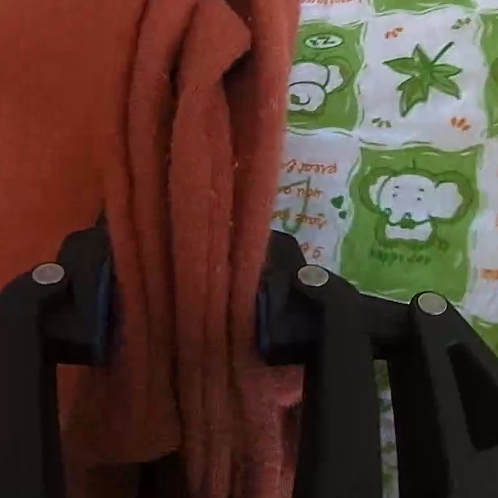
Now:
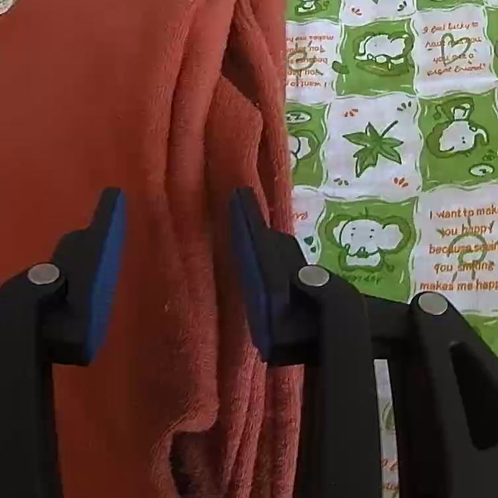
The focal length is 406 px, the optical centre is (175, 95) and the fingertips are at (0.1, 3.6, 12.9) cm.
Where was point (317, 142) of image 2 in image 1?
[350, 72]
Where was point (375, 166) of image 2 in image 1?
[426, 102]
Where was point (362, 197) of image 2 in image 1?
[409, 144]
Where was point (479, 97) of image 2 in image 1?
out of view
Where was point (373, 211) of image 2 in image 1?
[423, 164]
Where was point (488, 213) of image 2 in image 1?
out of view
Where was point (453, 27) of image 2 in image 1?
out of view
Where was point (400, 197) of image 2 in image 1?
[459, 144]
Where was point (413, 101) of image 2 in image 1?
[472, 17]
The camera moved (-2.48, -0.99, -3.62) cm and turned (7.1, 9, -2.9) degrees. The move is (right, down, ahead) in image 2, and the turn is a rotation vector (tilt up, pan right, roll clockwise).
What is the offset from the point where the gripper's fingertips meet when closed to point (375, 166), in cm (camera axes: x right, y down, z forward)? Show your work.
Same point in image 1: (426, 102)
Lens distortion: too large to triangulate
Depth by eye ≈ 15.5 cm
Right of the camera ≈ 8.5 cm
Down from the camera ≈ 3.0 cm
From the fingertips = (right, down, depth) − fingertips = (8.5, 3.0, 15.5) − (0.1, 3.6, 12.9) = (8.4, -0.6, 2.6) cm
Would the fingertips close on that exact spot? no
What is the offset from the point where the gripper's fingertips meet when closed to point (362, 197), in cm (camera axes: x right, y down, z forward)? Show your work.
Same point in image 1: (409, 144)
Lens distortion: significant, but it mostly cancels in the depth
Corrected for the turn = (409, 144) rotated by (-7.1, -9, 2.9) degrees = (331, 200)
Parallax in x = 331 − 362 = -31 px
Pixels from centre = 331 − 175 = 156 px
Depth = (focal length × move right − pixels from centre × move ahead) ÷ parallax = (406 × (-2.48) − 156 × (-3.62)) ÷ (-31) = (-1006.88 − (-564.72)) ÷ (-31) = -442.16 ÷ (-31) = 14.3 cm
Right of the camera ≈ 7.3 cm
Down from the camera ≈ 4.0 cm
From the fingertips = (right, down, depth) − fingertips = (7.3, 4.0, 14.3) − (0.1, 3.6, 12.9) = (7.2, 0.4, 1.4) cm
Would the fingertips close on that exact spot? no
